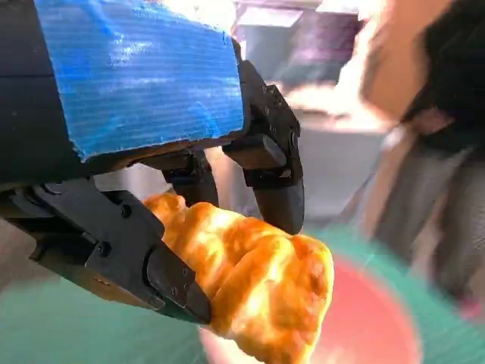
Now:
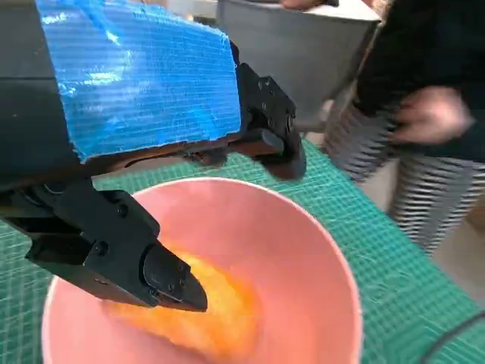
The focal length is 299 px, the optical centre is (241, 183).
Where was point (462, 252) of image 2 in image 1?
out of view
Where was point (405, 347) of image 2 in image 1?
out of view
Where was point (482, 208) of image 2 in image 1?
out of view
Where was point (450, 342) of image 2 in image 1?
out of view
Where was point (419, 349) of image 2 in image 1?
out of view
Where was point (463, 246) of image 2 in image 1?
out of view
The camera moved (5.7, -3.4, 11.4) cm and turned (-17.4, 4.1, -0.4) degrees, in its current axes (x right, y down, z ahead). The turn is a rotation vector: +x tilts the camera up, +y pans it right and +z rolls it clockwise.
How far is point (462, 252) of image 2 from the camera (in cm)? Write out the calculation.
Same point in image 1: out of view, so can't triangulate
Depth by eye ≈ 114.5 cm
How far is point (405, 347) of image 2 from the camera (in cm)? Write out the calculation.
Same point in image 1: out of view, so can't triangulate
Depth by eye ≈ 26.7 cm
